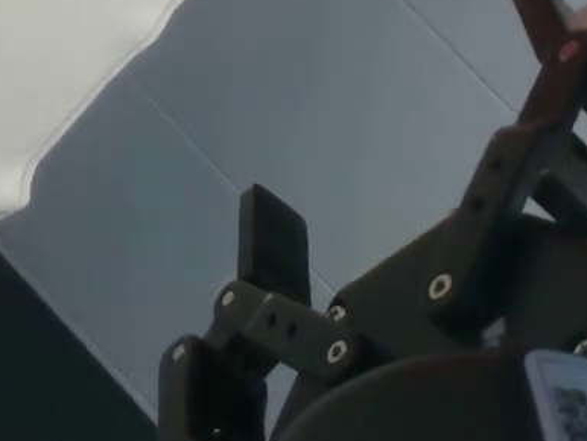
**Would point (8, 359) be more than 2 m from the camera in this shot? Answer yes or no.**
no

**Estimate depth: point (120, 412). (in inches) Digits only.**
60.8

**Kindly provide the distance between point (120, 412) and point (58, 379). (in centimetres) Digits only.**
12.1

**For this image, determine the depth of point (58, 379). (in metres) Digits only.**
1.502

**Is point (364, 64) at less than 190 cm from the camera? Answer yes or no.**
yes

